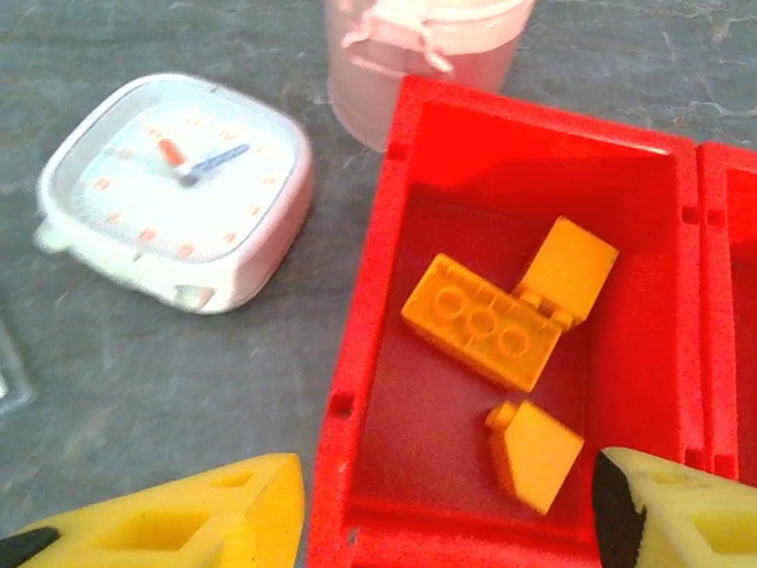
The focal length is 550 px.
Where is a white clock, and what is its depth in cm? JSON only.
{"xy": [173, 193], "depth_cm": 22.3}
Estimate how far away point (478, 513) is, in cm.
22.8
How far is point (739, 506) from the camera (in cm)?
7.0
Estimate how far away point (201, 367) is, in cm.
23.4
